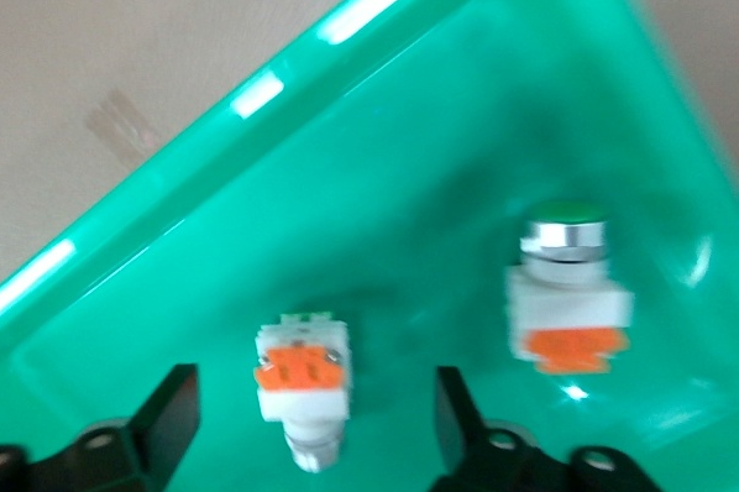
How far should the end effector advance along its axis to be level with the white-bodied green button at pixel <304, 375> (metres)? Round it. Just the number. 0.02
